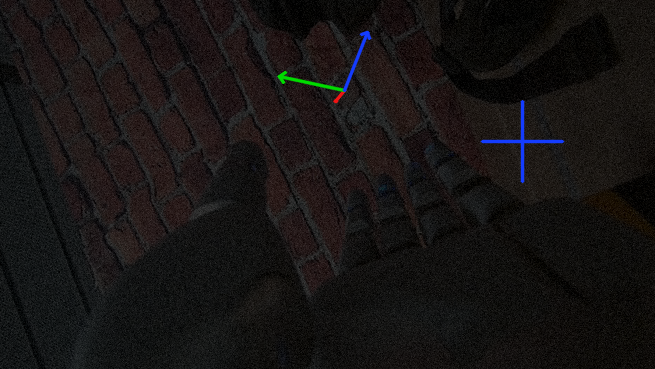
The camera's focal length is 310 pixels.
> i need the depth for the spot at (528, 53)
Looks like 218 mm.
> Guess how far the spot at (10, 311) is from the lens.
It's roughly 1221 mm from the lens.
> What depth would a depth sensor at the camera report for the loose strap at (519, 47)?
It's roughly 183 mm from the lens.
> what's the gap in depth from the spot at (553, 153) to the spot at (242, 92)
372 mm behind.
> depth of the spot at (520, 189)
Maybe 372 mm.
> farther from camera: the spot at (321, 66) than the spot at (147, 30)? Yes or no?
No.
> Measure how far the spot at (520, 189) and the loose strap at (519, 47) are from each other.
approx 241 mm
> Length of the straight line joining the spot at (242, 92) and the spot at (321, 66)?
That's roughly 166 mm.
